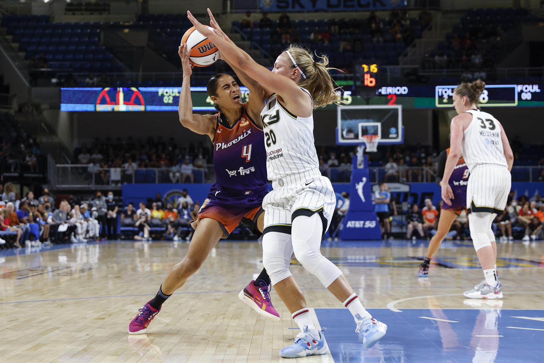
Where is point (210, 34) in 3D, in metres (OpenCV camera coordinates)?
(-0.37, -0.87, 3.25)

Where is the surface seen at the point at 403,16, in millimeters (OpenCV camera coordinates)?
(6341, -7941, 26453)

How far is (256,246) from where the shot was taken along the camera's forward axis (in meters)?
13.6

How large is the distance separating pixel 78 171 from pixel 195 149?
207 inches

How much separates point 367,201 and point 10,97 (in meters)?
16.0

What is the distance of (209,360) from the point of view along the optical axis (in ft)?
10.6

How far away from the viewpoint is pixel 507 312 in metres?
4.62

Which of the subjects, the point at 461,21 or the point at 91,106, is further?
the point at 461,21

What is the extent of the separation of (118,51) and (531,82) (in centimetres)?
1673

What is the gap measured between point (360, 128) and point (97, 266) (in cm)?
966

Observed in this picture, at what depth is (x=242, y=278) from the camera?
728cm

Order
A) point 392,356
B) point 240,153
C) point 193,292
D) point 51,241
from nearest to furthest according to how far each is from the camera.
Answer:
point 392,356 → point 240,153 → point 193,292 → point 51,241

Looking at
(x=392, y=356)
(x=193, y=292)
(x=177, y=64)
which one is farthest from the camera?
(x=177, y=64)

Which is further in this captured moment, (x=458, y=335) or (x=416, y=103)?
(x=416, y=103)

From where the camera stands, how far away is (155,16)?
2658cm

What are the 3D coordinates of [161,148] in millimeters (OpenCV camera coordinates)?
(-4926, -1492, 24562)

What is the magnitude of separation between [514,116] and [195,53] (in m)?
24.5

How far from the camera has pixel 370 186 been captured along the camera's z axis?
1545cm

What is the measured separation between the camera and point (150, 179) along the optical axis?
1986 centimetres

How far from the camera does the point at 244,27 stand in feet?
84.6

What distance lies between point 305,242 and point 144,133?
24.2 m

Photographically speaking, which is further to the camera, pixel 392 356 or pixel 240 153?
pixel 240 153

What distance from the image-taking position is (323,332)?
3.92m
